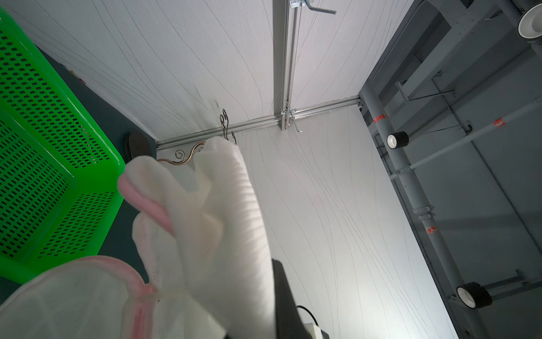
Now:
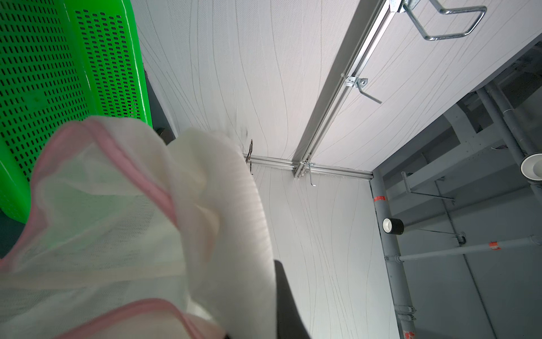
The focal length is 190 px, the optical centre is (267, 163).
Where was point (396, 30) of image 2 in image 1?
out of view
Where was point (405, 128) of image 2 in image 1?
[378, 32]
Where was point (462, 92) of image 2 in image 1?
out of view
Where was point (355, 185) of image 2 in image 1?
[345, 114]
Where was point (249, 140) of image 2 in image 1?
[221, 110]
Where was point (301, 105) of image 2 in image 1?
[258, 51]
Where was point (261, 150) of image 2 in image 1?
[239, 116]
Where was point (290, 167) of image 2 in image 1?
[275, 121]
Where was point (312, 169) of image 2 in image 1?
[297, 116]
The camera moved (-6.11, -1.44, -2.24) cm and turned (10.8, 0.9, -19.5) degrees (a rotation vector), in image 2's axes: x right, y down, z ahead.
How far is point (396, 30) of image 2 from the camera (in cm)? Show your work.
Same point in image 1: out of view, so can't triangulate
Estimated depth ≈ 41.2 cm
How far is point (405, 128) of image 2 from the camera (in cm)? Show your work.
Same point in image 1: (378, 32)
Lens distortion: small, but non-square pixels can throw off triangulation
Estimated depth ≈ 67.5 cm
